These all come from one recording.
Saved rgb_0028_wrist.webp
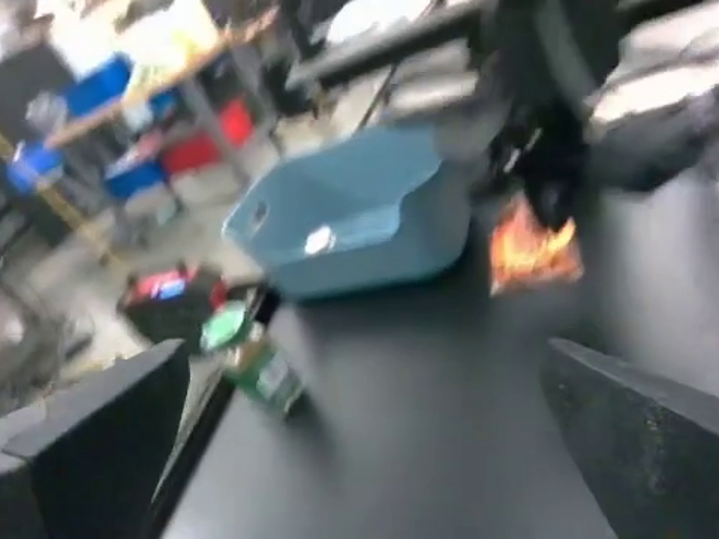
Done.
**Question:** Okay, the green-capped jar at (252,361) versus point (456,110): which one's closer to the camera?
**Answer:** point (456,110)

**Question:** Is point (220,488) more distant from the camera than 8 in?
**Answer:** yep

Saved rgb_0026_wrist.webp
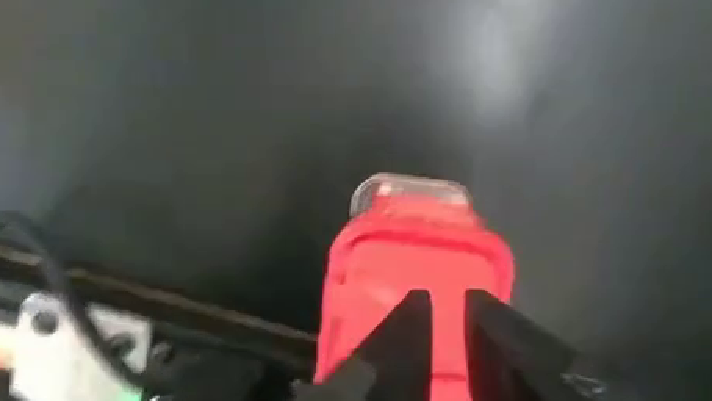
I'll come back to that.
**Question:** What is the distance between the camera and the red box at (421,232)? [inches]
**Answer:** 4.8

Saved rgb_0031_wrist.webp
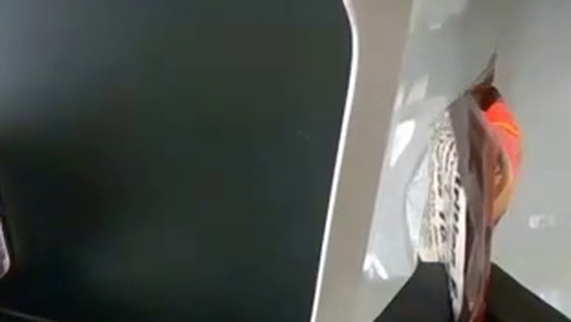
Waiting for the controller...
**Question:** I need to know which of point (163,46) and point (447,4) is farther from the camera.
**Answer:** point (163,46)

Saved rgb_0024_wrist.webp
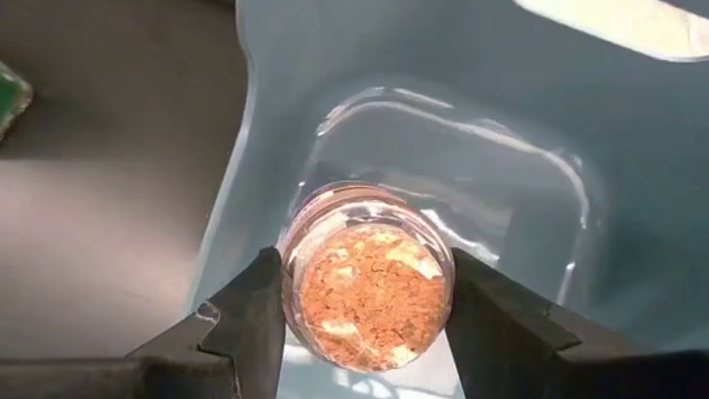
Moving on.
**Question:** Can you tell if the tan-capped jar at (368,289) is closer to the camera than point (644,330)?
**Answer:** yep

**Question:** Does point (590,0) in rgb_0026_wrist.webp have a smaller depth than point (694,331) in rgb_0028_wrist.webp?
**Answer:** yep

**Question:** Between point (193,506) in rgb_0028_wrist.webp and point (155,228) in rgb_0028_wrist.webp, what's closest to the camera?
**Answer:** point (193,506) in rgb_0028_wrist.webp

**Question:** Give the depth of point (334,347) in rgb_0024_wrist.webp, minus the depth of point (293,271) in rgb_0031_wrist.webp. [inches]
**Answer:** -5.4

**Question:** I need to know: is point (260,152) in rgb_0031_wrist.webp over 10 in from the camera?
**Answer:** nope

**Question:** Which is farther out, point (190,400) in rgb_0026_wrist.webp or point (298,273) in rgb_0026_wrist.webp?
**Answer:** point (298,273) in rgb_0026_wrist.webp

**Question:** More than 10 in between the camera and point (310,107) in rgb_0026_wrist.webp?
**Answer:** nope

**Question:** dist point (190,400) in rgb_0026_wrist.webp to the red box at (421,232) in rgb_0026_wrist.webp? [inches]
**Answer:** 4.0

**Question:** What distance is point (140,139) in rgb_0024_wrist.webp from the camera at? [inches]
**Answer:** 7.9

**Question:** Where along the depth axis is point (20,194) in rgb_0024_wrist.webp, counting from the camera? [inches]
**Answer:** 7.6

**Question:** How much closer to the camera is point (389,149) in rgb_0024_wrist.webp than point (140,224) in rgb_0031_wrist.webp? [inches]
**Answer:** 1.5

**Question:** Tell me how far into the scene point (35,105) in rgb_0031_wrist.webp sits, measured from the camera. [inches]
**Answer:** 9.5

